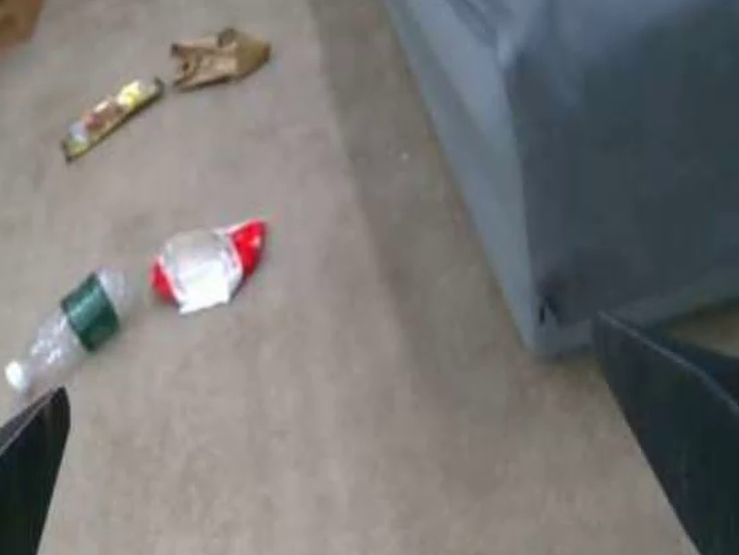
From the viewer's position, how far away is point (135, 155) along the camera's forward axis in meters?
1.076

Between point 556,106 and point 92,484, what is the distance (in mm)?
551

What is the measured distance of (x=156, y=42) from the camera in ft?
4.335

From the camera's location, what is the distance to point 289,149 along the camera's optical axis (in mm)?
996

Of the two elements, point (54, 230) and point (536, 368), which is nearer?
point (536, 368)

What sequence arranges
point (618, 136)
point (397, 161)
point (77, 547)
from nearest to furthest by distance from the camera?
1. point (618, 136)
2. point (77, 547)
3. point (397, 161)

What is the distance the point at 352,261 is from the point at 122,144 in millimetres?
523

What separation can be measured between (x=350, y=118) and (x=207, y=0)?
56.5 cm

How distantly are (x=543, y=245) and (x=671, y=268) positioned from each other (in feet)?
0.382

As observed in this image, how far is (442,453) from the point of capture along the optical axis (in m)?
0.646

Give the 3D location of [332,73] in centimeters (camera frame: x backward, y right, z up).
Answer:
(-110.0, -6.4, 25.7)

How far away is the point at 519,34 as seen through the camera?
0.469 metres

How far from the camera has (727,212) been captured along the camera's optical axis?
541mm

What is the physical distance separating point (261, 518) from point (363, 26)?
744mm

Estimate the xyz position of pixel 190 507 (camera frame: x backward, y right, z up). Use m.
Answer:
(-0.659, -0.183, -0.176)

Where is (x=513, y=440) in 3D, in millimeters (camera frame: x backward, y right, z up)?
(-641, 132, -114)

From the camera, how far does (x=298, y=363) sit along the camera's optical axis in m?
0.745

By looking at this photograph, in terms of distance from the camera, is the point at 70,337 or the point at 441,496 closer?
the point at 441,496

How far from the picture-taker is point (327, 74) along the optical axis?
1097 mm

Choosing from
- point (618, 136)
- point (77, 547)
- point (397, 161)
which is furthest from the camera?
point (397, 161)

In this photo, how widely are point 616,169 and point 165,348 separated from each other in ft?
1.756

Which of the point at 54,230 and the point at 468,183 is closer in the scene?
the point at 468,183

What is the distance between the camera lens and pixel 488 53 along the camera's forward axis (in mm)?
515
